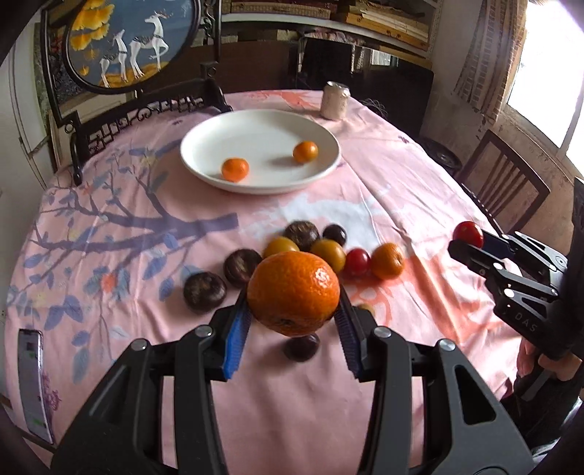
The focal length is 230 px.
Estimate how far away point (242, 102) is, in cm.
52.8
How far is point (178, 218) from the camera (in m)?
0.256
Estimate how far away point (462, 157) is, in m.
1.159
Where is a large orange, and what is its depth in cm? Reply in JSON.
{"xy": [292, 289], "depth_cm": 9.2}
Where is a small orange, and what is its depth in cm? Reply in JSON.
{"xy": [234, 168], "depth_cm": 27.6}
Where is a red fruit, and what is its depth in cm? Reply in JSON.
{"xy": [467, 231], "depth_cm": 14.4}
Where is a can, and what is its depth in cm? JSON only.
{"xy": [335, 93], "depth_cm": 44.3}
